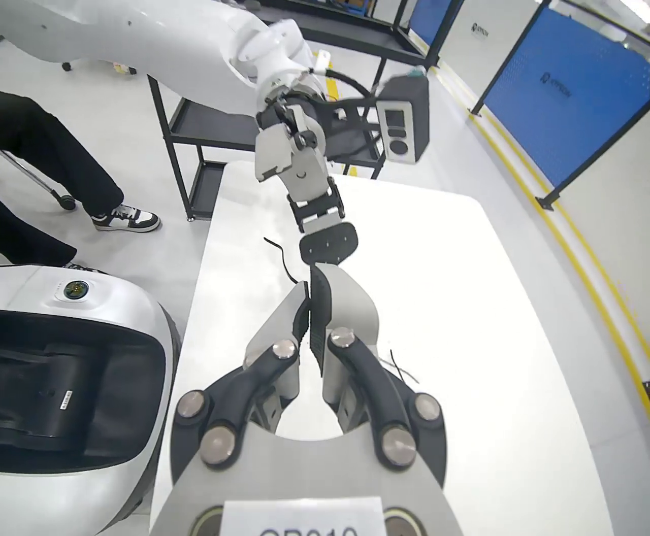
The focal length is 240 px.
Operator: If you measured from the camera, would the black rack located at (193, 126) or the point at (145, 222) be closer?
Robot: The black rack located at (193, 126).
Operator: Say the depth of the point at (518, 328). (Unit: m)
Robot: Around 0.411 m.
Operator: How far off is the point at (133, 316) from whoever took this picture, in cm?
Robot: Around 51.2 cm.
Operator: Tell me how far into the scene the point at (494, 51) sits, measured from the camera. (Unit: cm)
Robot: Around 198.9 cm.
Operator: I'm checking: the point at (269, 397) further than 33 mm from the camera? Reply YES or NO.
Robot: YES.
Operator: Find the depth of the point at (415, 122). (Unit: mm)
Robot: Around 187 mm.
